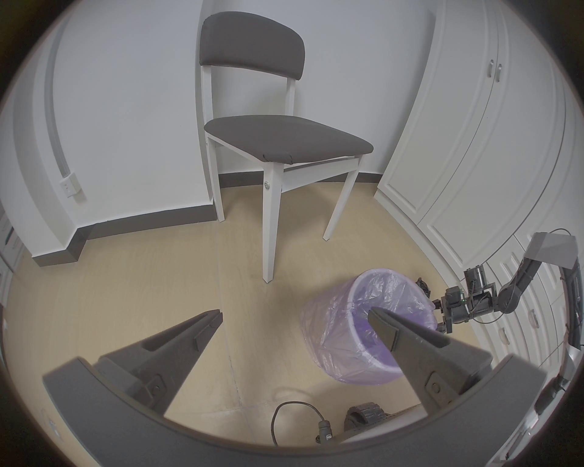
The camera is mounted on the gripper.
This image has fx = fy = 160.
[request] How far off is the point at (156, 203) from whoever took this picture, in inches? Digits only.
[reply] 20.5
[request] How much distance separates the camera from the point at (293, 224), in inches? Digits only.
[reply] 29.3
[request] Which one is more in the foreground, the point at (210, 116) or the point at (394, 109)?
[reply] point at (210, 116)
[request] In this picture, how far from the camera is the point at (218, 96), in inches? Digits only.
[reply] 20.6
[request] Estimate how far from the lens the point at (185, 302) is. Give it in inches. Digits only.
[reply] 16.8
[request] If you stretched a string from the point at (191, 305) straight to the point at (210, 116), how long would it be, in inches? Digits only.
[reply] 23.3
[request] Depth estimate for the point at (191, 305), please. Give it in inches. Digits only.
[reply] 16.7
